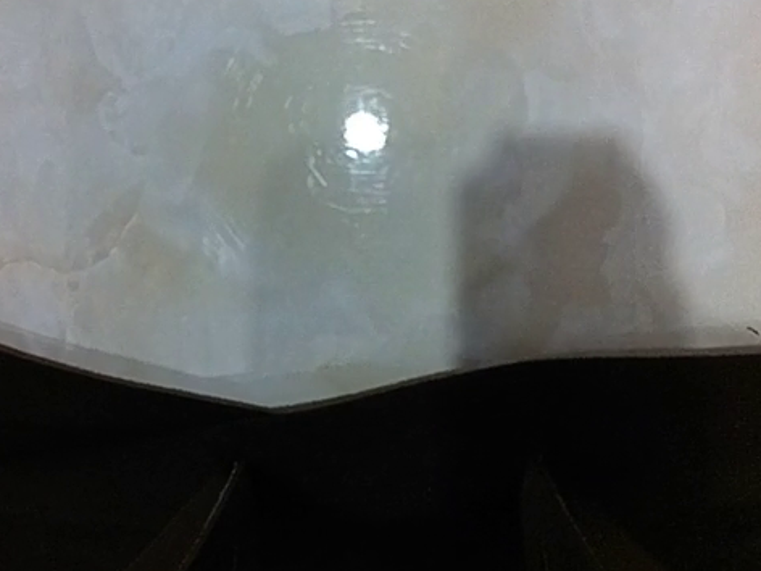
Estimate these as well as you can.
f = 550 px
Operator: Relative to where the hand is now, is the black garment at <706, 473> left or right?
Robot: Right.
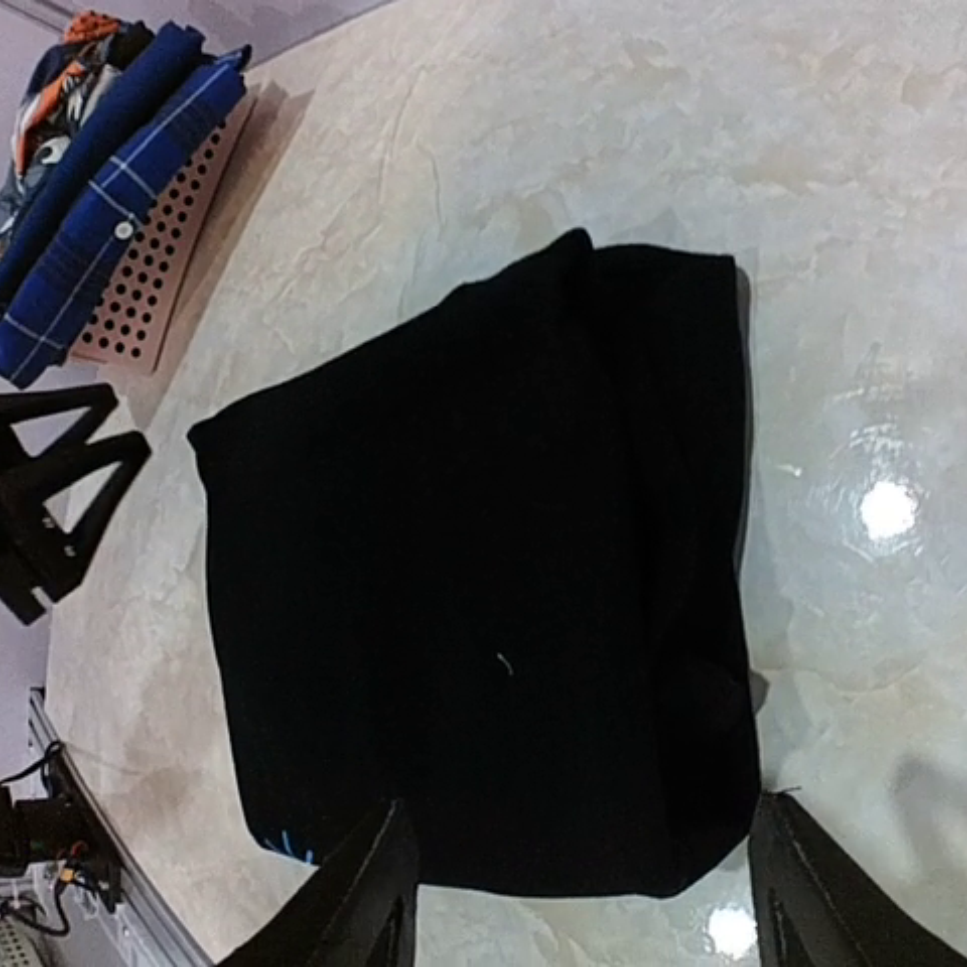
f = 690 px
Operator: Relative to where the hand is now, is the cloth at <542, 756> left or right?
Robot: Left.
